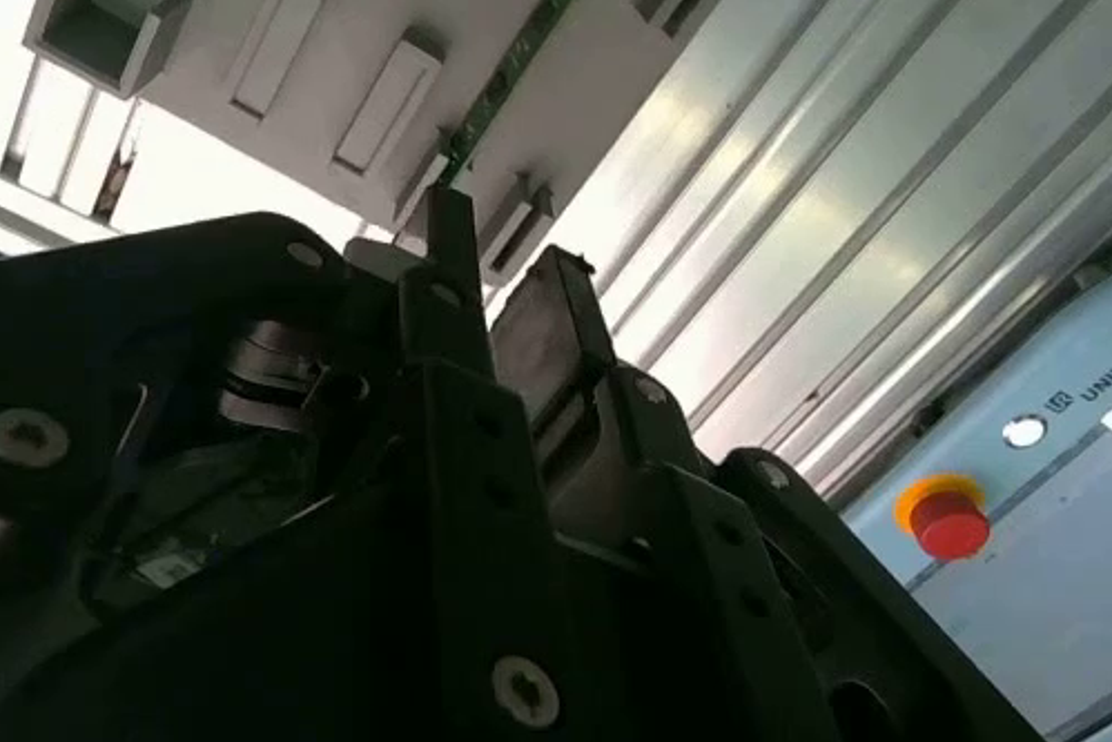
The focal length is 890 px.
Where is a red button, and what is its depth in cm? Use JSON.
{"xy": [948, 524], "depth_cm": 36.9}
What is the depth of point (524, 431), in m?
0.10
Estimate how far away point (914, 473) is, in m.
0.38
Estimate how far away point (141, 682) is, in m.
0.06
